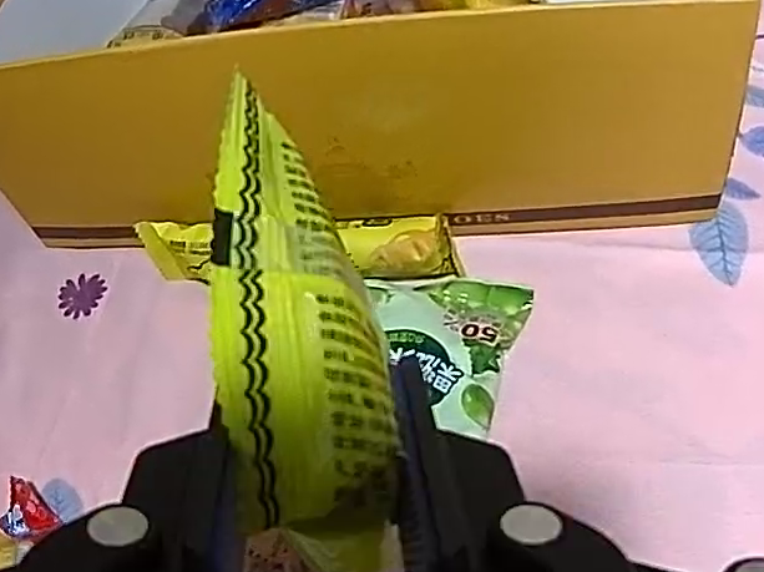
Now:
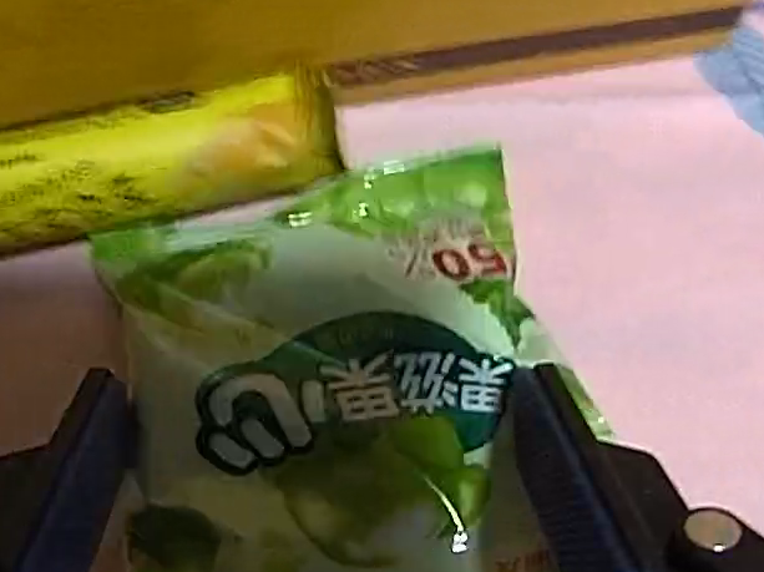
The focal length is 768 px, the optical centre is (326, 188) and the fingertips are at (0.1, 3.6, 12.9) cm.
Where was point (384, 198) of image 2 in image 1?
[463, 294]
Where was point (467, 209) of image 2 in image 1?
[501, 314]
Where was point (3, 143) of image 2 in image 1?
[288, 227]
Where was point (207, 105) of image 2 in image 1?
[393, 225]
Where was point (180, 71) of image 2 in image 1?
[381, 207]
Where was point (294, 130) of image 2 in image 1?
[431, 245]
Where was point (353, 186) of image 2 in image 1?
[454, 283]
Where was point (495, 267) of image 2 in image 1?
[489, 338]
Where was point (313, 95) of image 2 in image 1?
[441, 230]
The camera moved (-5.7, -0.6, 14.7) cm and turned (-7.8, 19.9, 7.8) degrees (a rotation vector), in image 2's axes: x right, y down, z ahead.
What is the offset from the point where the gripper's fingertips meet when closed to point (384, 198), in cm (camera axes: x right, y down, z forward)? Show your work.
In image 1: (463, 294)
Lens distortion: small
With the camera's turn undone = (463, 294) rotated by (7.8, -19.9, -7.8) degrees = (200, 187)
Shift in x = 200 − 384 = -184 px
Pixels from centre = 200 − 326 = -126 px
Depth = (focal length × move right − pixels from centre × move ahead) ÷ shift = (768 × (-5.7) − (-126) × 14.7) ÷ (-184) = (-4377.6 − (-1852.2)) ÷ (-184) = -2525.4 ÷ (-184) = 13.7 cm
Right of the camera = (x − centre x) × depth ÷ focal length = (384 − 326) × 13.7 ÷ 768 = 1.0 cm
Down from the camera = (y − centre y) × depth ÷ focal length = (198 − 188) × 13.7 ÷ 768 = 0.2 cm
Offset = (right, down, depth) − fingertips = (1.0, 0.2, 13.7) − (0.1, 3.6, 12.9) = (0.9, -3.4, 0.8) cm
Would the fingertips close on that exact spot? no
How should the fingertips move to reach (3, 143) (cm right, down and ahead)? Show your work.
In image 1: (288, 227)
Lens distortion: too large to triangulate
Depth ≈ 14.4 cm
Right of the camera ≈ -6.5 cm
Down from the camera ≈ -0.9 cm
Offset = (right, down, depth) − fingertips = (-6.5, -0.9, 14.4) − (0.1, 3.6, 12.9) = (-6.6, -4.5, 1.5) cm
Would the fingertips close on that exact spot? no
